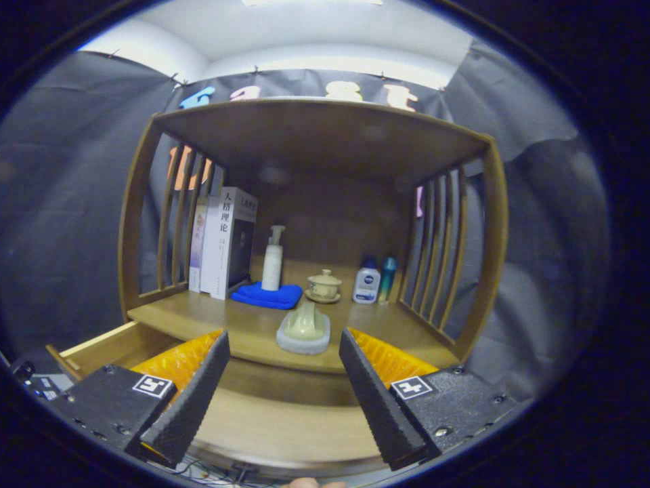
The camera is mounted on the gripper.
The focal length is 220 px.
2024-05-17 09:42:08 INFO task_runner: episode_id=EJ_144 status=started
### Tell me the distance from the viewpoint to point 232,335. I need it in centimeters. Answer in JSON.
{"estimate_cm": 27.2}

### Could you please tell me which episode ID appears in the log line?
The episode ID in the log line is EJ_144.

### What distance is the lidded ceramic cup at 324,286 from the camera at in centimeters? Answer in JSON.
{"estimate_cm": 49.9}

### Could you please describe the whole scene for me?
A wooden shelf unit with slatted sides stands in front of dark grey curtains, holding various household items such as books, bottles and a folded cloth. Colourful shapes are visible above it, and two black and orange gripper jaws reach in from the bottom of the view.

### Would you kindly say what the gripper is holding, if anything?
Nothing; the jaws are empty.

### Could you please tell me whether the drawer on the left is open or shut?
The drawer on the left is pulled open.

